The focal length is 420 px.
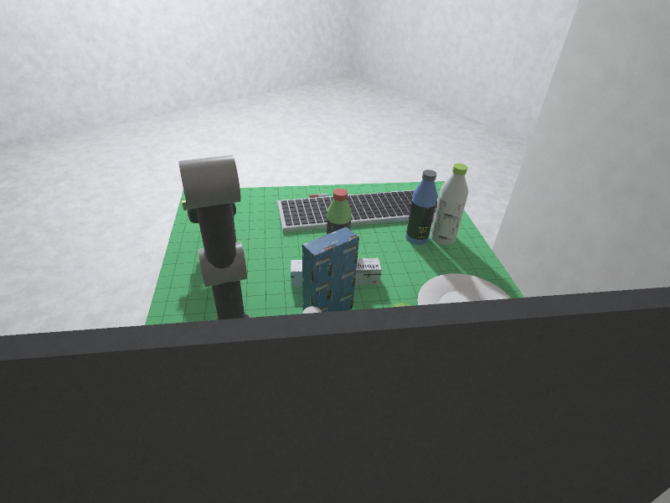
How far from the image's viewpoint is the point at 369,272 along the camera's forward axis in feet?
2.83

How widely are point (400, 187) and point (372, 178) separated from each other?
5.148 feet

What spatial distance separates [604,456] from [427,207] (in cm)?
57.7

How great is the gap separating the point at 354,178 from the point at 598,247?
189.7 cm

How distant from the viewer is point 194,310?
2.650 ft

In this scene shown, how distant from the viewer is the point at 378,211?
1.08m

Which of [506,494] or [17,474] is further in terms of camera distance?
[506,494]

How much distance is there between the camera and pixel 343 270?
2.440ft

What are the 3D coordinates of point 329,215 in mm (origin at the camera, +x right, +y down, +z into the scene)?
(-12, -78, 890)

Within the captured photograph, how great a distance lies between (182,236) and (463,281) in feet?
2.13

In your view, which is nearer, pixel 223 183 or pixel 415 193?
pixel 223 183

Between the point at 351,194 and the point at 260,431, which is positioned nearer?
the point at 260,431

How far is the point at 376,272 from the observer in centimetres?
86.3

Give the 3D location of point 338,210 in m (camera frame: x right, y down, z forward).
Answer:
(0.008, -0.085, 0.878)

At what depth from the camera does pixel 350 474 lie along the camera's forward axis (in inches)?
16.22

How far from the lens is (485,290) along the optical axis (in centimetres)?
87.1

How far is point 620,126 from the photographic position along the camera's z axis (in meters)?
0.91
